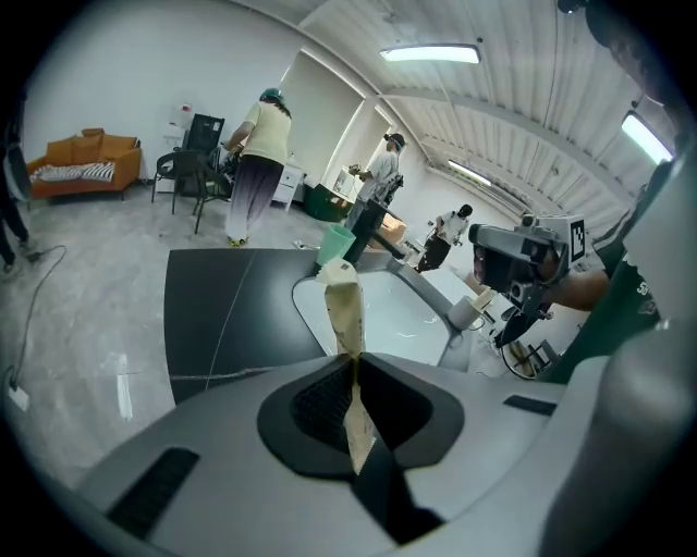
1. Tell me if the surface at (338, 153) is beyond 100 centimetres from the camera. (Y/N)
Y.
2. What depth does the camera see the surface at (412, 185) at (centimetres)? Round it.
475 centimetres.
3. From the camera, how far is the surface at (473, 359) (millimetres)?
1858 millimetres.
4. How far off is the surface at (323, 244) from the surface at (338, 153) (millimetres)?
3461 millimetres.
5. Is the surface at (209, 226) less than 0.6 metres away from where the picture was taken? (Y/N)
N.
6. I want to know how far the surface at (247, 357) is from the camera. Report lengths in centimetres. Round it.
16 centimetres.
